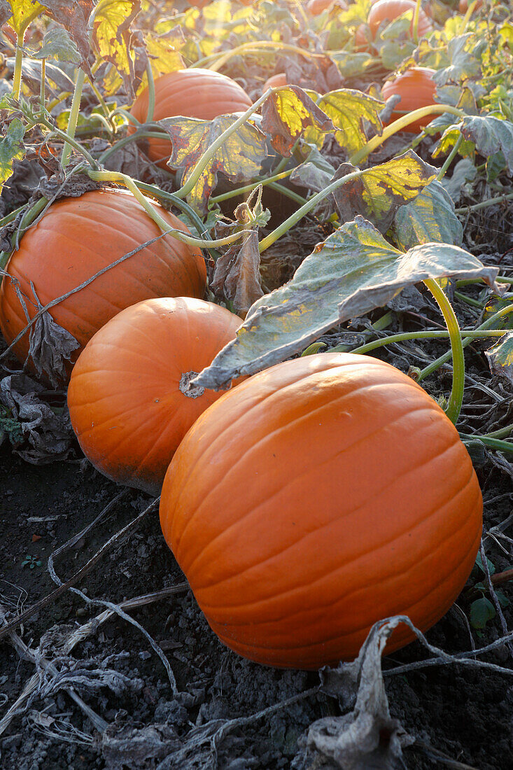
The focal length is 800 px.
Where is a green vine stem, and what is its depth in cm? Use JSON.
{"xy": [156, 215], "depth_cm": 110.8}
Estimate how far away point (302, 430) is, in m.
0.78
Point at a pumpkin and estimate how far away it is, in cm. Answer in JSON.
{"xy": [322, 510], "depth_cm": 74.9}
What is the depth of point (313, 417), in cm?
78.5
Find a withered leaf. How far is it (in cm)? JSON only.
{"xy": [225, 158], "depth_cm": 119.8}
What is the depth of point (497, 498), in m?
1.00
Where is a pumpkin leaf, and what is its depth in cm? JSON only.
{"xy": [333, 295], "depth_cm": 76.9}
